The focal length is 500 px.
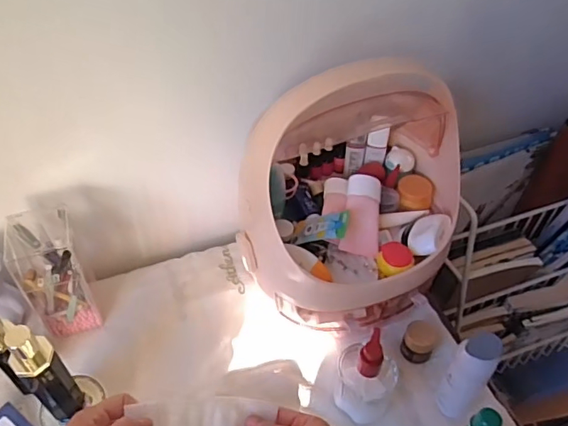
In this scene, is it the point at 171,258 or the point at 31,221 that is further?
the point at 171,258

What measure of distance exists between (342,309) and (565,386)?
2.929ft

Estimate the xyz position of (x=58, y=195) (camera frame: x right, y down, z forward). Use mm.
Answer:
(-354, -26, 756)

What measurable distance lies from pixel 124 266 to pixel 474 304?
717 mm

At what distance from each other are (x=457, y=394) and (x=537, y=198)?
59.5 cm

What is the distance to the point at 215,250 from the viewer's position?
2.994ft

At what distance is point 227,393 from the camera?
2.388 ft

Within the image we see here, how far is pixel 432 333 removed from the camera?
74.4 centimetres

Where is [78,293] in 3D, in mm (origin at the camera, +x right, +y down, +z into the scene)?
(-313, 123, 740)

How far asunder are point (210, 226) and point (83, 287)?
0.851ft

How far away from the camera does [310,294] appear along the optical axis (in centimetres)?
68.6

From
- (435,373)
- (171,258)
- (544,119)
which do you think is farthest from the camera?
(544,119)

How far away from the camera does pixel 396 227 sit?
77.1 centimetres

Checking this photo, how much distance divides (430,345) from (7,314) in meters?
0.643

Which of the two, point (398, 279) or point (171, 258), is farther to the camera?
point (171, 258)

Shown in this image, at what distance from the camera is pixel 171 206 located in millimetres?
883

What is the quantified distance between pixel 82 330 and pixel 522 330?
0.866 metres

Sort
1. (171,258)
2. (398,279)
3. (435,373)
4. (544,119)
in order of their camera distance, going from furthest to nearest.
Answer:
(544,119), (171,258), (435,373), (398,279)

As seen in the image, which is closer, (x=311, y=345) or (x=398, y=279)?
(x=398, y=279)

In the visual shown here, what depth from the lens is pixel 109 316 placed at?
2.690ft

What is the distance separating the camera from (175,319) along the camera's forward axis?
817mm

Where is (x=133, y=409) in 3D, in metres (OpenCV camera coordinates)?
(-0.133, 0.173, 0.437)

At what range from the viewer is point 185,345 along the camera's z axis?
2.571ft
